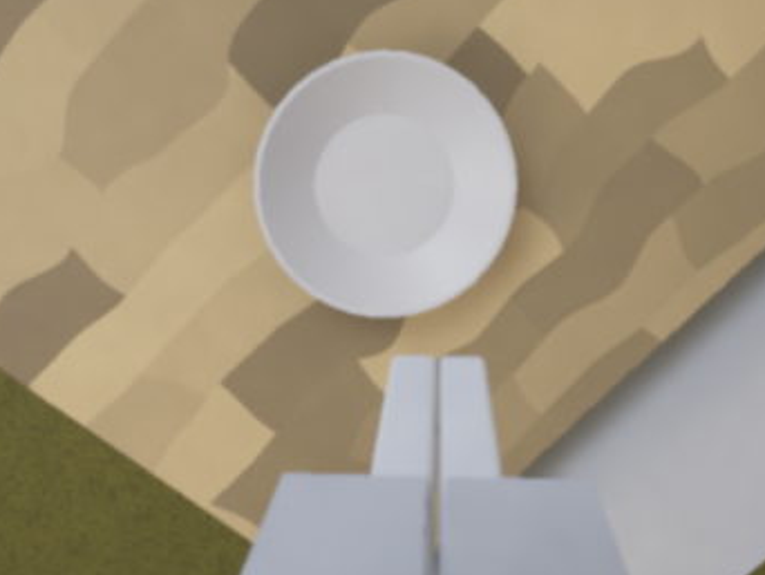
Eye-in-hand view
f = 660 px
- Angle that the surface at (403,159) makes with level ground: 0 degrees
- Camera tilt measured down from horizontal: 74 degrees
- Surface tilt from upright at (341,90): 53 degrees
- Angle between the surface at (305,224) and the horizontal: 32 degrees
